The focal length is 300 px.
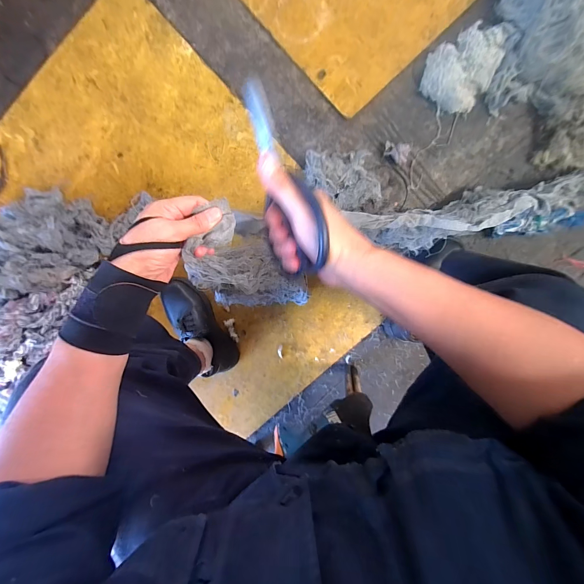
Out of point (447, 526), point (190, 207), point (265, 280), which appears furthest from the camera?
point (265, 280)

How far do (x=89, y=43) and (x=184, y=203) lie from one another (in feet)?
2.36

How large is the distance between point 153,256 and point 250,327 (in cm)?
50.9

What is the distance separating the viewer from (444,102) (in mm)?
668

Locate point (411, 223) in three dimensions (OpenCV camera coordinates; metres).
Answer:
(0.237, -0.136, 0.604)

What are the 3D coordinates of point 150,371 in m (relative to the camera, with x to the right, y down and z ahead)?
(-0.180, 0.101, 0.387)

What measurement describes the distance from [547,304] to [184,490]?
1.395ft

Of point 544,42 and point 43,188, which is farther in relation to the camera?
point 43,188

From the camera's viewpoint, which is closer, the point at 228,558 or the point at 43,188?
the point at 228,558

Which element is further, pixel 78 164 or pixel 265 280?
pixel 78 164

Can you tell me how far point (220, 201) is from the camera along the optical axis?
33.5 centimetres

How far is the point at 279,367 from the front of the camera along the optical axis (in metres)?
0.78

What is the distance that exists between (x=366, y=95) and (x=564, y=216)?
19.55 inches

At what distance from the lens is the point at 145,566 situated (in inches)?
8.30

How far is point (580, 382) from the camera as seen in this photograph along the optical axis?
19.9 centimetres

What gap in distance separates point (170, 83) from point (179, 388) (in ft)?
2.31

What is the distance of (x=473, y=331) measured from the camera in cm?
23.3

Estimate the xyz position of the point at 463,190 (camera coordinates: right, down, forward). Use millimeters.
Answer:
(388, -229, 687)

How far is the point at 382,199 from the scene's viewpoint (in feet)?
2.34

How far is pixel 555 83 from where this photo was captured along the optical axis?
2.075 ft

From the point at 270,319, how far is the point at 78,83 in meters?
0.73

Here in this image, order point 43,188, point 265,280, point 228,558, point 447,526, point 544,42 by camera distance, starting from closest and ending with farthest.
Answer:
point 447,526 < point 228,558 < point 265,280 < point 544,42 < point 43,188

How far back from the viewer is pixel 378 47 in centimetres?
67.8
